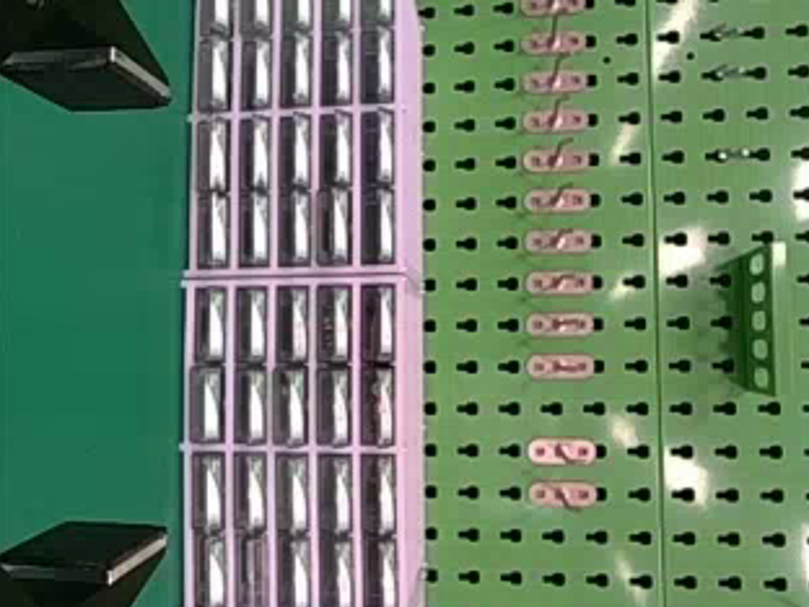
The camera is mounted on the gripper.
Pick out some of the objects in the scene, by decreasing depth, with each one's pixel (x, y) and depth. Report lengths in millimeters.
1. pink pegboard hook: [545, 452]; 663 mm
2. pink pegboard hook: [566, 496]; 658 mm

